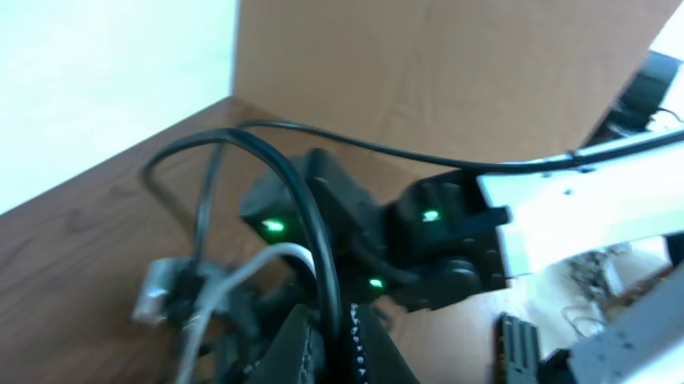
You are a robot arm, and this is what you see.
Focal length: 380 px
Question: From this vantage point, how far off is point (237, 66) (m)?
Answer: About 0.941 m.

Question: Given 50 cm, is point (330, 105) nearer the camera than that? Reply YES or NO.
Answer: NO.

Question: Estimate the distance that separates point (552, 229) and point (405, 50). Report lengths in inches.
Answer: About 26.1 in.

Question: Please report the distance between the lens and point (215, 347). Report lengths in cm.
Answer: About 26.1 cm.

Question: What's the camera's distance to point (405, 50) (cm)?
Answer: About 80.1 cm.

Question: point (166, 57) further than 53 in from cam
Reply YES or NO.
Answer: NO.

